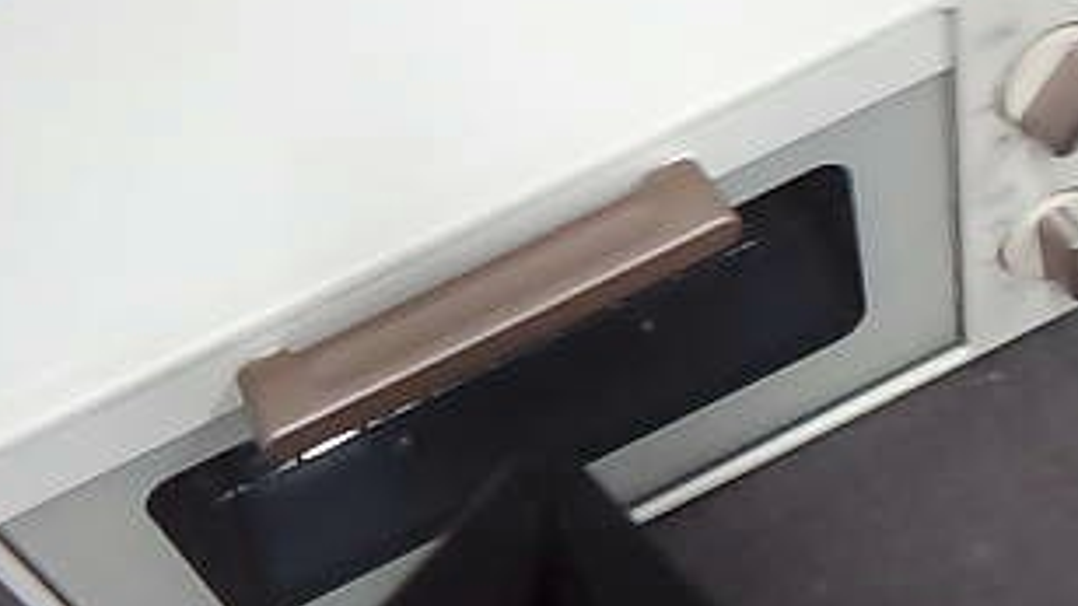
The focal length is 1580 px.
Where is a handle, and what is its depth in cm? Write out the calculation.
Pixel: (313, 394)
Edge pixels: (252, 420), (723, 197)
Span in pixels = sqrt((723 - 252)^2 + (420 - 197)^2) = 521 px
Actual span: about 13.3 cm
Depth = focal length * actual span / span in pixels = 1580 * 13.3 / 521 = 40.3 cm
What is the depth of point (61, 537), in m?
0.429
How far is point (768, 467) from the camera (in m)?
0.578
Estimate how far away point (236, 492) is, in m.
0.451
